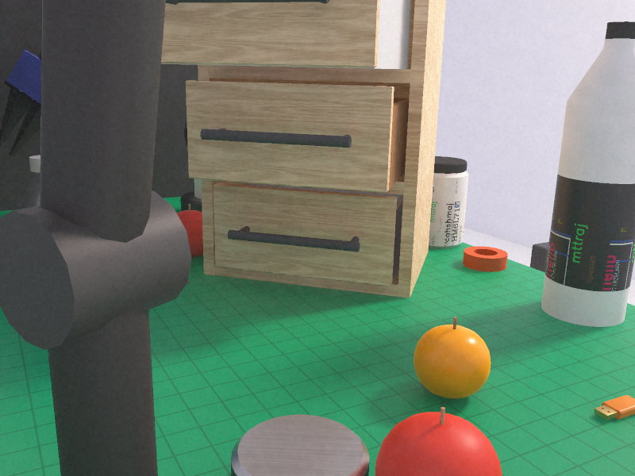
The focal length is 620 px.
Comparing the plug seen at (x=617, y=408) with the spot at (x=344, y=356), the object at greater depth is the spot at (x=344, y=356).
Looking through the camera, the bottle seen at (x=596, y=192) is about 0.627 m away.
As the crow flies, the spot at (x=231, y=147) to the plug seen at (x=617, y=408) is 0.440 m.
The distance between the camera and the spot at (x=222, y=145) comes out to 0.667 m.
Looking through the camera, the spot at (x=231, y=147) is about 0.665 m away.
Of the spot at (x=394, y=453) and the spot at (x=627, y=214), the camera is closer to the spot at (x=394, y=453).
